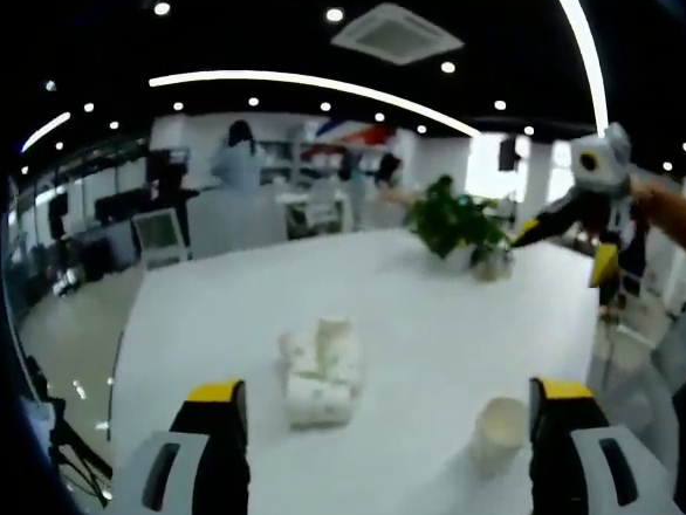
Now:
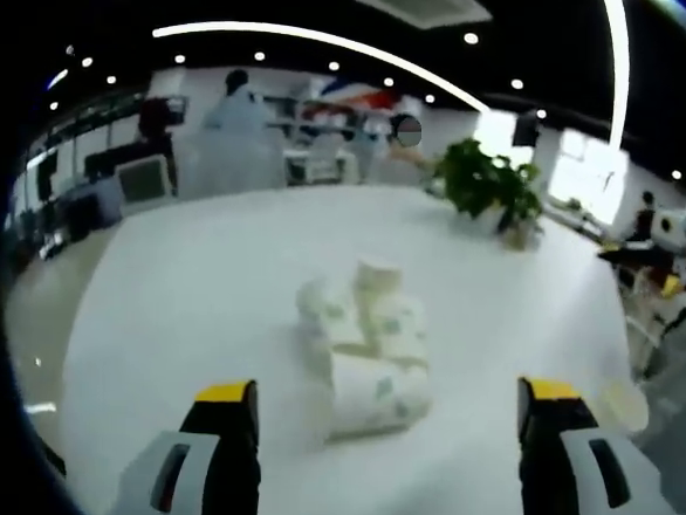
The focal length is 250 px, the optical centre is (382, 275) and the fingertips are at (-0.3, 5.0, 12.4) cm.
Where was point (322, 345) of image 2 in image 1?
[289, 373]
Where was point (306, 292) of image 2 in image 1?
[282, 339]
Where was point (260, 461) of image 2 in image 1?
[249, 462]
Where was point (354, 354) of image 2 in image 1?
[308, 377]
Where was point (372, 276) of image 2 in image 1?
[328, 327]
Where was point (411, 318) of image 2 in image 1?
[346, 354]
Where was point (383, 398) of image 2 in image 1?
[316, 401]
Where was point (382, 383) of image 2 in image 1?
[316, 393]
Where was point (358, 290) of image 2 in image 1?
[319, 337]
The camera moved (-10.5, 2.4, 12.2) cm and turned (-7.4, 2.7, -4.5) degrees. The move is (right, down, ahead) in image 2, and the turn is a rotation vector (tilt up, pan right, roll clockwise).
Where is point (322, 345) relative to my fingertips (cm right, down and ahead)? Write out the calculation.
In image 1: (289, 373)
Lens distortion: too large to triangulate
Estimated depth ≈ 21.9 cm
Right of the camera ≈ -5.5 cm
Down from the camera ≈ 6.4 cm
From the fingertips = (right, down, depth) - fingertips = (-5.5, 6.4, 21.9) - (-0.3, 5.0, 12.4) = (-5.2, 1.4, 9.5) cm
Would closing now pinch that exact spot? no
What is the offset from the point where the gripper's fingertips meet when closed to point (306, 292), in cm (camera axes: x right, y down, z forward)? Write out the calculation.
In image 1: (282, 339)
Lens distortion: too large to triangulate
Estimated depth ≈ 26.2 cm
Right of the camera ≈ -8.3 cm
Down from the camera ≈ 1.8 cm
From the fingertips = (right, down, depth) - fingertips = (-8.3, 1.8, 26.2) - (-0.3, 5.0, 12.4) = (-8.0, -3.2, 13.8) cm
Would closing now pinch that exact spot? no
